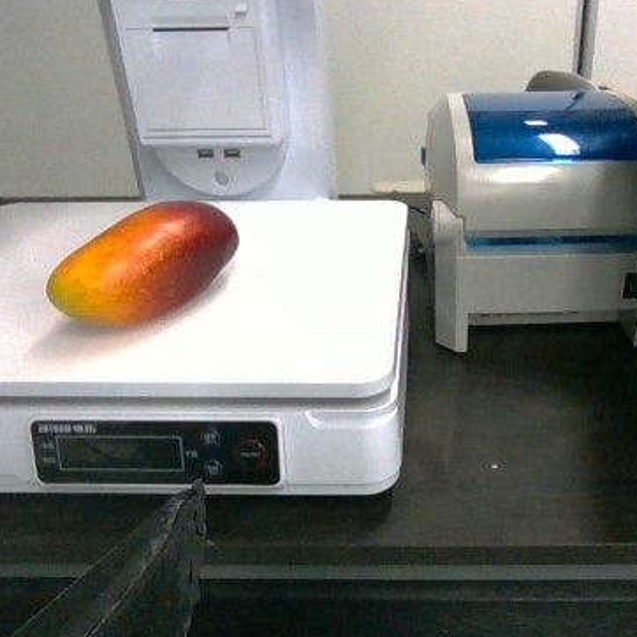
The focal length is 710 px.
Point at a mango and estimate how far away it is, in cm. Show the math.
Location: (146, 263)
Edge pixels: (70, 317), (226, 214)
Size in the image = sqrt((226 - 70)^2 + (317 - 214)^2) = 187 px
Real size: about 11.1 cm
Depth = focal length * real size / size in the image = 710 * 11.1 / 187 = 42.1 cm
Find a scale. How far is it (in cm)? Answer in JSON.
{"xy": [305, 405], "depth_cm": 37.2}
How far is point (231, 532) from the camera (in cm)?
38.9
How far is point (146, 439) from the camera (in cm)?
36.8
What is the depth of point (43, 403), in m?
0.37
